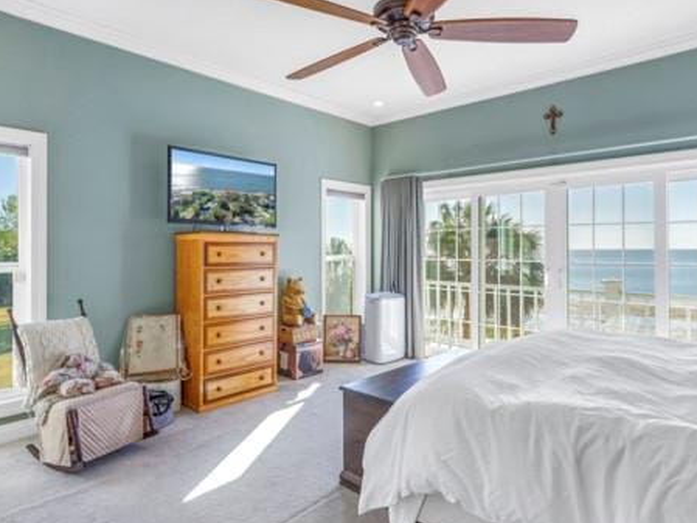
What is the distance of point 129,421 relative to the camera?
272 cm

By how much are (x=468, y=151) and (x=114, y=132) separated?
328cm

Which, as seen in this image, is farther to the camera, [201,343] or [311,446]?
[201,343]

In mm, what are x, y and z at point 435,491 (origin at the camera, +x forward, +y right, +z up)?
(1526, 307, -808)

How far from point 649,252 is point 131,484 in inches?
161

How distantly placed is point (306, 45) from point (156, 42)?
3.85 ft

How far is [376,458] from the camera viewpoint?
5.64 feet

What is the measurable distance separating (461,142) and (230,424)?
140 inches

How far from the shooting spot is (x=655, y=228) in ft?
11.8

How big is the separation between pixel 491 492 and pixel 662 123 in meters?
3.47

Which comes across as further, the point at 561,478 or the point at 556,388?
the point at 556,388

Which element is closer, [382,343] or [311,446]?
[311,446]

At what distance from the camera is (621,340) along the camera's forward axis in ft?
7.70

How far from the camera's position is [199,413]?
3471mm

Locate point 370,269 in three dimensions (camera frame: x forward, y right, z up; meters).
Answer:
(5.58, 0.28, -0.10)

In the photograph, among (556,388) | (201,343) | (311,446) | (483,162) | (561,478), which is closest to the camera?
(561,478)

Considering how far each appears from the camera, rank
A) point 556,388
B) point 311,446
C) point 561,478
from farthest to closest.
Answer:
point 311,446 → point 556,388 → point 561,478

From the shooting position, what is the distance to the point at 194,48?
372 cm

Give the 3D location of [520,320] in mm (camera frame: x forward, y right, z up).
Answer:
(4420, 1748, -601)

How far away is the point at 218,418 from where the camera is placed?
336 centimetres

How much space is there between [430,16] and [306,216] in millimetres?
3021

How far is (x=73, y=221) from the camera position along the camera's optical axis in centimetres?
330

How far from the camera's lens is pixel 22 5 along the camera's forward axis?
302 cm
